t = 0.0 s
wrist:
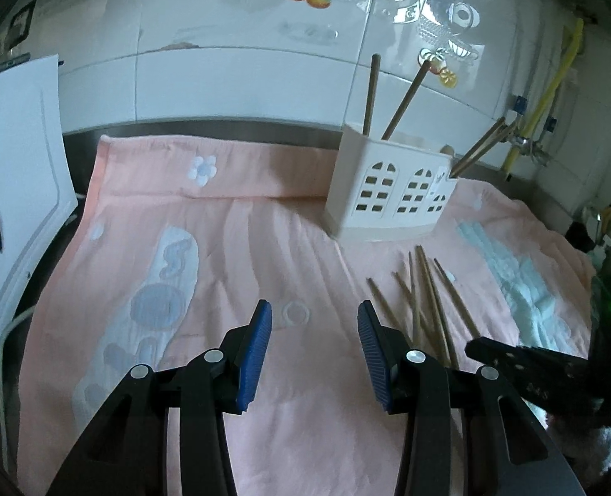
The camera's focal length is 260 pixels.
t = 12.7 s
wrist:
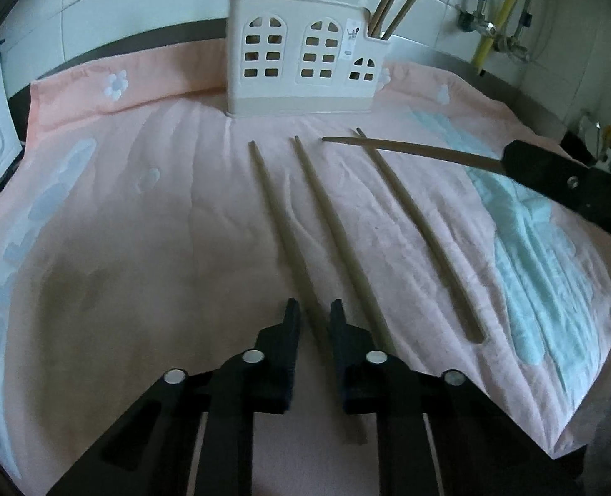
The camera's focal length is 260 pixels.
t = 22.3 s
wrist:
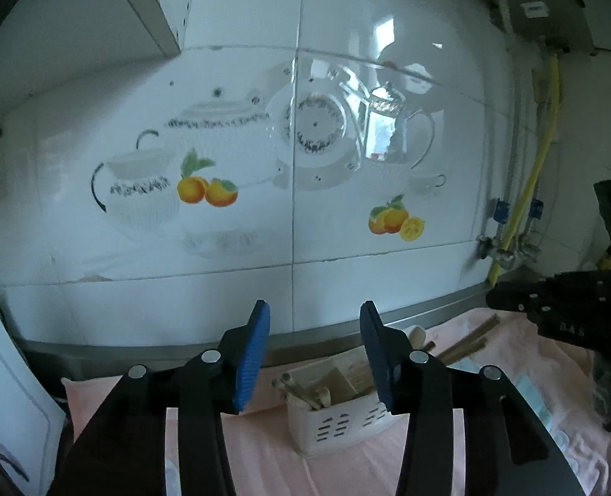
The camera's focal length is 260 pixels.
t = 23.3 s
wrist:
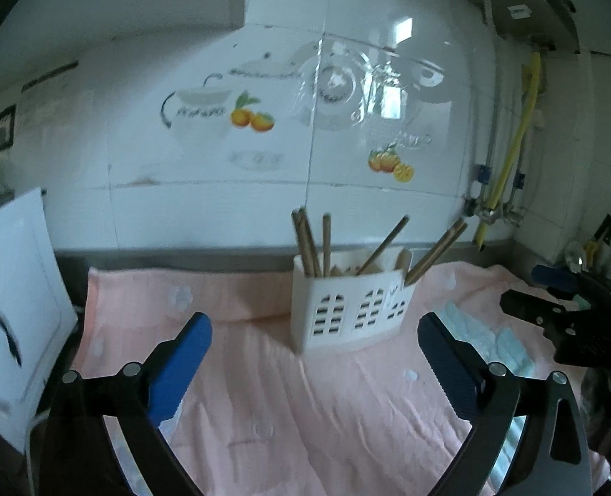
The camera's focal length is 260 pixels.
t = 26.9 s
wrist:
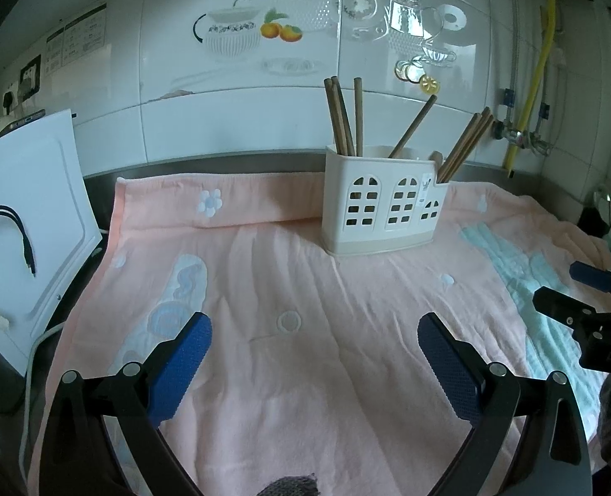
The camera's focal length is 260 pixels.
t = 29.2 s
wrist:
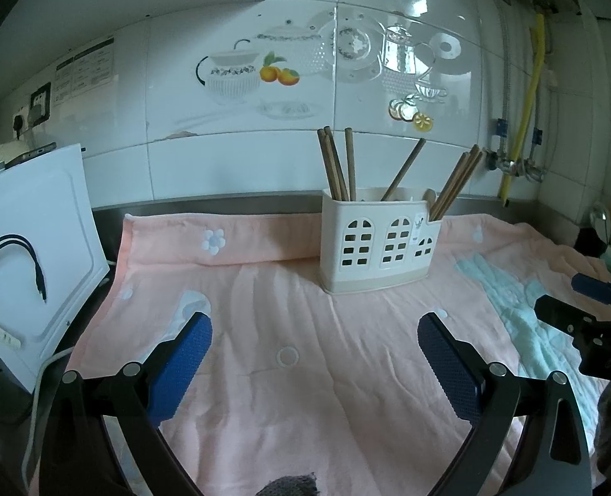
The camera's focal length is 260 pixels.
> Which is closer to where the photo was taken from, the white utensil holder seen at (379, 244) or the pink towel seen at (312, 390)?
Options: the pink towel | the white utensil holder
the pink towel
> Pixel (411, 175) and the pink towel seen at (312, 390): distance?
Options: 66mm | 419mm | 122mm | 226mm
419mm
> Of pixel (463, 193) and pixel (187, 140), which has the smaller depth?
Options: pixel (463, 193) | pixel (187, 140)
pixel (187, 140)
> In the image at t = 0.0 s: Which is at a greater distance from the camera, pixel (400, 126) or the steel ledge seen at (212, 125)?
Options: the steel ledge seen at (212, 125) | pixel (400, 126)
pixel (400, 126)
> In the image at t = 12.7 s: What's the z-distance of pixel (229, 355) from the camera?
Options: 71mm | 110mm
110mm
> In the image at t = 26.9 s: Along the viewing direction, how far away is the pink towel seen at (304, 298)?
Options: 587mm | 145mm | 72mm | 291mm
291mm
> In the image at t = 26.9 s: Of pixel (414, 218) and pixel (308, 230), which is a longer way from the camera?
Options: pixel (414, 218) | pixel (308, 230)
pixel (308, 230)
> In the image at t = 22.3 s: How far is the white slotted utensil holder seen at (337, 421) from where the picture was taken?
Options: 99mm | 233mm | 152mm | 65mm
233mm
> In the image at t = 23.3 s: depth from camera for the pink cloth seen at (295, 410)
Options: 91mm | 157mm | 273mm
273mm
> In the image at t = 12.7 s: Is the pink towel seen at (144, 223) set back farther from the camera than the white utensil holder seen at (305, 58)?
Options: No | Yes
No
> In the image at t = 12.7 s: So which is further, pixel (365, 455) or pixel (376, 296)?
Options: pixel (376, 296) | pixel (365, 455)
pixel (376, 296)
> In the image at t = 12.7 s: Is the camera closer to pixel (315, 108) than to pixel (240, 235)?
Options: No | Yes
No
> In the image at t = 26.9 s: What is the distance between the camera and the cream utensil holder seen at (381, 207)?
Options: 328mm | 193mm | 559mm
328mm
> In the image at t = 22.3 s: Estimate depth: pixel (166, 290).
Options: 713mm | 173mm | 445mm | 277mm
277mm
